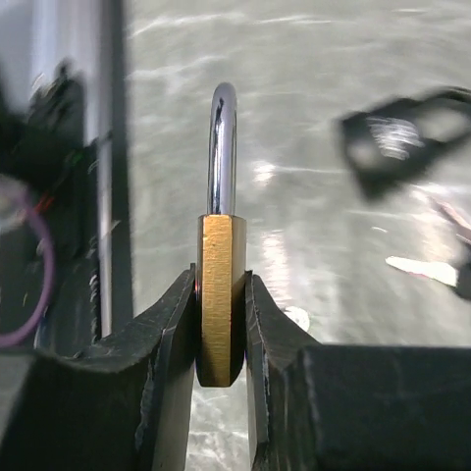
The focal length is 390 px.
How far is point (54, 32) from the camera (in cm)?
44.9
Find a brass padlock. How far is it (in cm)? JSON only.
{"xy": [221, 269], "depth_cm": 11.5}
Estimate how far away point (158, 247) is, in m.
0.331
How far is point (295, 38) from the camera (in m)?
0.322
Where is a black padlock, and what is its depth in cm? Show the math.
Position in the image: (387, 149)
Endpoints: (397, 98), (431, 164)
Apparent span = sqrt((431 - 397)^2 + (164 - 98)^2) = 74 px
True span ≈ 5.0 cm
Distance = focal length * true span / apparent span = 390 * 5.0 / 74 = 26.4 cm
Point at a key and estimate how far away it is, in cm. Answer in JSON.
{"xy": [465, 282], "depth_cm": 23.2}
